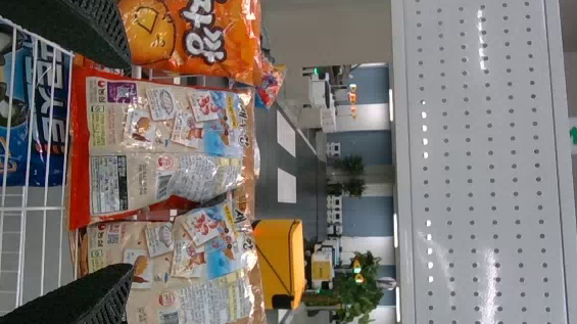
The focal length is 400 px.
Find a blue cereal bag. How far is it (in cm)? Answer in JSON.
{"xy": [7, 99], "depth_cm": 43.8}
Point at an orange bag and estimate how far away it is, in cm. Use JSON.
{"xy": [189, 7], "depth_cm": 46.1}
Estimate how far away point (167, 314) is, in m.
0.418
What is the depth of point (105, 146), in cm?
41.3
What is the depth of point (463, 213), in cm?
45.7
